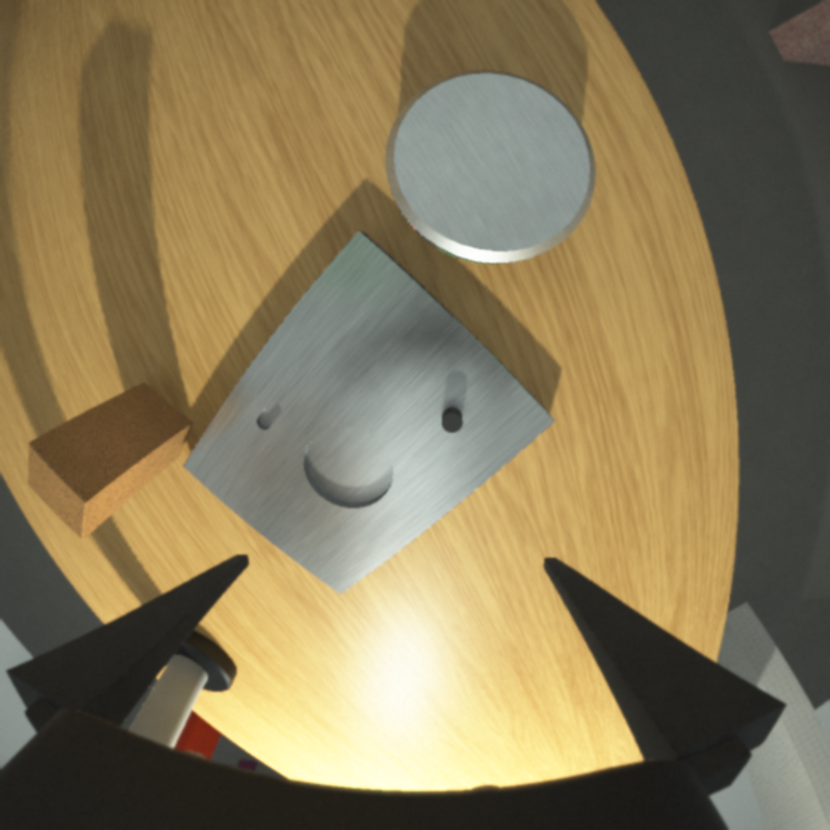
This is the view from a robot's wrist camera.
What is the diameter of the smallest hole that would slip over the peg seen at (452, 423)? 1.0 centimetres
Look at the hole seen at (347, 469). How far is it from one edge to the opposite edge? 4.9 centimetres
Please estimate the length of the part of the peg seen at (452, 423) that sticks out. 0.8 centimetres
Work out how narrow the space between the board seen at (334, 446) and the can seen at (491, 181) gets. 1.6 centimetres
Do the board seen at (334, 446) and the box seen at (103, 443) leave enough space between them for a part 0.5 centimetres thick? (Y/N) Y
